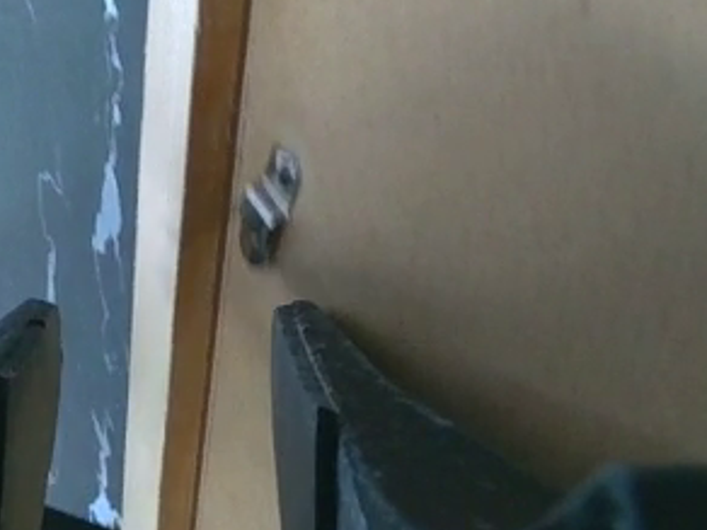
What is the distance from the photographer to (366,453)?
0.09 metres

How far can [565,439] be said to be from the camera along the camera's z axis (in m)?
0.12

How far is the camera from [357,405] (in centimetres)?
10.3

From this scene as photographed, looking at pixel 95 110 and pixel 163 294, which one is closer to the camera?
pixel 163 294

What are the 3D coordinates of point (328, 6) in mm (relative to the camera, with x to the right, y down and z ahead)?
(-4, -32, 130)

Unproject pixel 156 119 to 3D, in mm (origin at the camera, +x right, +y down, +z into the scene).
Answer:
(-30, -22, 153)

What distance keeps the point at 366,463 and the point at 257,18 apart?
75 mm

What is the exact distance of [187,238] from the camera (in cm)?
15.8

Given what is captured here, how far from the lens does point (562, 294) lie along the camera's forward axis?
0.11m

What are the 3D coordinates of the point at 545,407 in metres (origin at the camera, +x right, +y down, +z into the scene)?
(0.020, 0.015, 0.118)

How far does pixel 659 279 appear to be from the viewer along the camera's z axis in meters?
0.10

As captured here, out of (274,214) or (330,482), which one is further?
(274,214)

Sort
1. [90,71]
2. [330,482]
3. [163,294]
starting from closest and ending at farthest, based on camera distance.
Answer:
1. [330,482]
2. [163,294]
3. [90,71]

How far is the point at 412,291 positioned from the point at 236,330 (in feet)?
0.15

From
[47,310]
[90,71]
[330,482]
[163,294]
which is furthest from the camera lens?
[90,71]

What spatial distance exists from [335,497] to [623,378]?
3.3cm

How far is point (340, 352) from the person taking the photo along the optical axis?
4.73 inches

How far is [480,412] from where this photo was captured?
12.7 cm

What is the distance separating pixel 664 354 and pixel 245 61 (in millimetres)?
71

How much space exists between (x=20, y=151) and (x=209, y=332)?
5.35 inches

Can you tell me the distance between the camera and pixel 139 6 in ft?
0.65

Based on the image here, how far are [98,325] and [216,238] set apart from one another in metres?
0.11

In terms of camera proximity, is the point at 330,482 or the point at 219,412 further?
the point at 219,412
